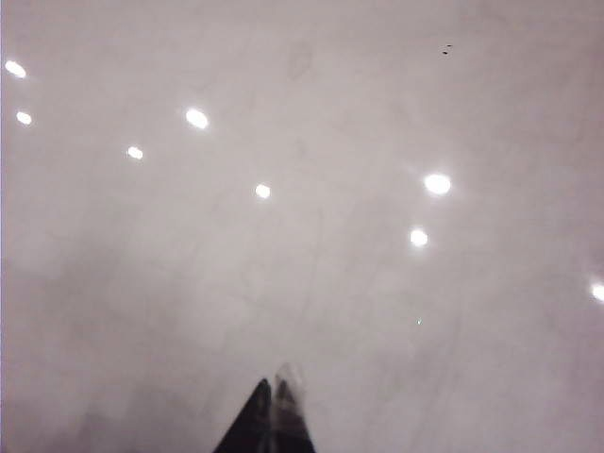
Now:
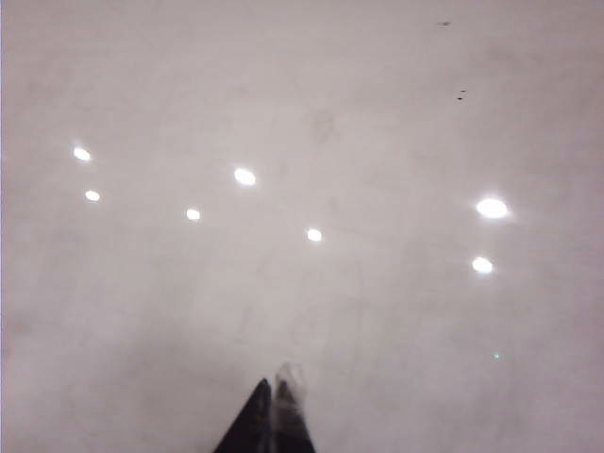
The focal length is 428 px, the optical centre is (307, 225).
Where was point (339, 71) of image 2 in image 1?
[321, 4]
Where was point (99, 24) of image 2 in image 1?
out of view
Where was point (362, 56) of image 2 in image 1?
out of view
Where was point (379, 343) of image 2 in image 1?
[332, 293]
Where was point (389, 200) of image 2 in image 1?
[358, 149]
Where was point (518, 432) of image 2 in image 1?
[456, 387]
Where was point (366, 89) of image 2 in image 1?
[348, 28]
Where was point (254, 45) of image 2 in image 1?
out of view
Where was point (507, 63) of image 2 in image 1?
[494, 23]
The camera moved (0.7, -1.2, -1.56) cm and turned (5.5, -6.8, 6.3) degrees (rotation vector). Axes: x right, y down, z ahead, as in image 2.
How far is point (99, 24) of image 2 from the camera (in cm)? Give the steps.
Same point in image 1: out of view, so can't triangulate
Estimated depth ≈ 46.4 cm
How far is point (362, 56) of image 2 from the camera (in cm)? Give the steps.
Same point in image 1: out of view, so can't triangulate
Estimated depth ≈ 37.2 cm
